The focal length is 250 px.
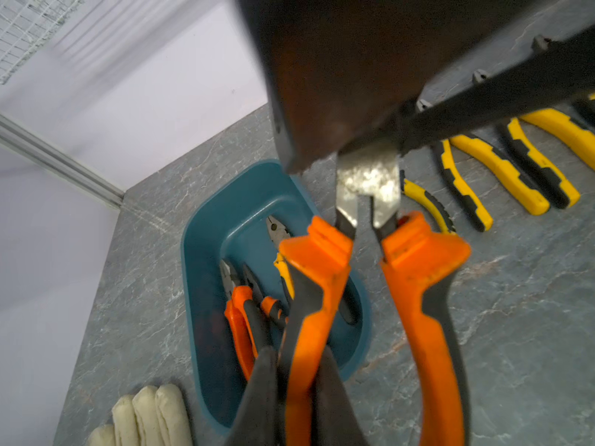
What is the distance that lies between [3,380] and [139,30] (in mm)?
555

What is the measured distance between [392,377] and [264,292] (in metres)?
0.15

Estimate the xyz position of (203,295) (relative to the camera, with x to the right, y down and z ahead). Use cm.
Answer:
(-10.7, 7.7, 28.3)

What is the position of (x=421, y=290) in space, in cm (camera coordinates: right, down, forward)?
(3.2, 1.6, 6.8)

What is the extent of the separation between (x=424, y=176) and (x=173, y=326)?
36.6cm

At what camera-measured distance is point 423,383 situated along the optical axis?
7.5 centimetres

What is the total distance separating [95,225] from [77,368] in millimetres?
297

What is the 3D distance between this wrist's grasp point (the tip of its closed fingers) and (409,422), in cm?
16.6

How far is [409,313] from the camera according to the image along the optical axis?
0.07 m

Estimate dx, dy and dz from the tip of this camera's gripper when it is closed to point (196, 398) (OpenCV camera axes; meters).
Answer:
(-0.111, 0.137, 0.186)

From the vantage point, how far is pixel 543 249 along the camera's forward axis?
0.21 m

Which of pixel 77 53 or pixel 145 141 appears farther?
pixel 145 141

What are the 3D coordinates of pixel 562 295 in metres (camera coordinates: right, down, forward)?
(0.196, 0.051, 0.195)

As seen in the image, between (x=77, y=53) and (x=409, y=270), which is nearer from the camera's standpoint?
(x=409, y=270)

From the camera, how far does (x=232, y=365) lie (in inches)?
9.96

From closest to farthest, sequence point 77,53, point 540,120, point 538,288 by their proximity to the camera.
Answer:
point 538,288 → point 540,120 → point 77,53

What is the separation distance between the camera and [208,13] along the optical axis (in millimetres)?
398

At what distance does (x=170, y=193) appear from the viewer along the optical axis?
503 mm

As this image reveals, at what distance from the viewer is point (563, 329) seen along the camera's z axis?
7.36 inches

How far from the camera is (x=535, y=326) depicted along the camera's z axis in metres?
0.19

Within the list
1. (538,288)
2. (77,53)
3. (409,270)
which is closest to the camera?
(409,270)

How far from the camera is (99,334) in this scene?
40.4cm

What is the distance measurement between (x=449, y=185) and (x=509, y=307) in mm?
117

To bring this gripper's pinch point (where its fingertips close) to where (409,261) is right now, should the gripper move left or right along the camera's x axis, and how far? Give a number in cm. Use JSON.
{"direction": "right", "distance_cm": 3.5}

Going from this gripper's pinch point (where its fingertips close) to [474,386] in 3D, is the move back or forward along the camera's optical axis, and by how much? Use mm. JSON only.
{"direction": "forward", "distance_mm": 97}

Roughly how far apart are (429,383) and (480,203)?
0.21 m

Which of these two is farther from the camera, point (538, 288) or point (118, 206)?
point (118, 206)
